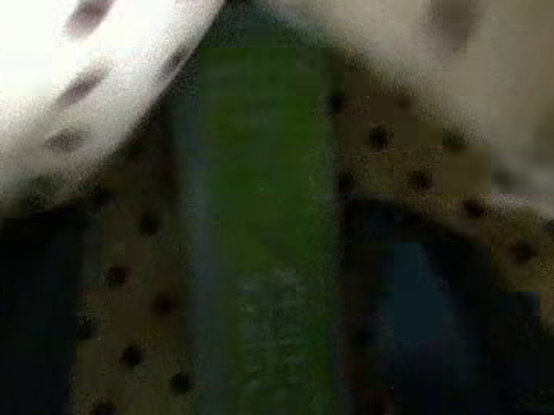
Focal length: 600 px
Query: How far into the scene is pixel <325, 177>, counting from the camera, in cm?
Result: 9.2 cm
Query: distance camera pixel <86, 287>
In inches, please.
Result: 3.3 in
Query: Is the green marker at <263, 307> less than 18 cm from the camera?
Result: yes
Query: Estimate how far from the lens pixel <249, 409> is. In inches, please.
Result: 3.6 in
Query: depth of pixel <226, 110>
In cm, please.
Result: 8.5 cm
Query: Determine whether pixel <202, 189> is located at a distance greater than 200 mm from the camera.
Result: no
